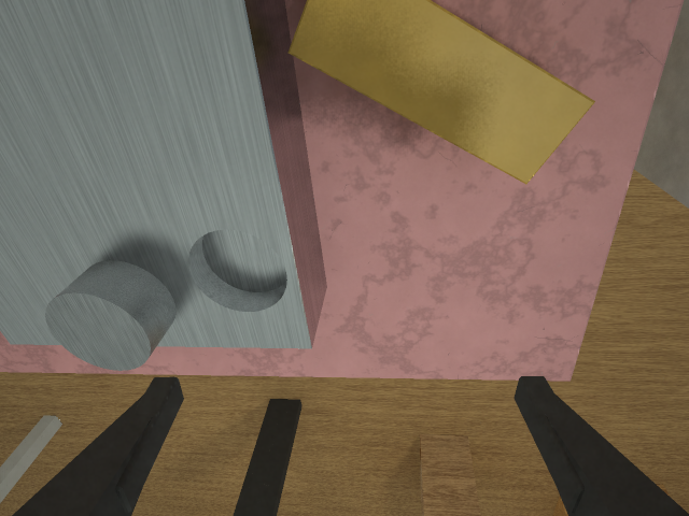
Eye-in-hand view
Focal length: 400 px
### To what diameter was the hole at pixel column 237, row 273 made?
roughly 5.1 cm

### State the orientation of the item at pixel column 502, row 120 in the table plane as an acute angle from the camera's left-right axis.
roughly 26°

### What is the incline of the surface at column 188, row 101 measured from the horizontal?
roughly 0°

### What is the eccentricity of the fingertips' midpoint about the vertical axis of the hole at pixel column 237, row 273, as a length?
roughly 7.1 cm

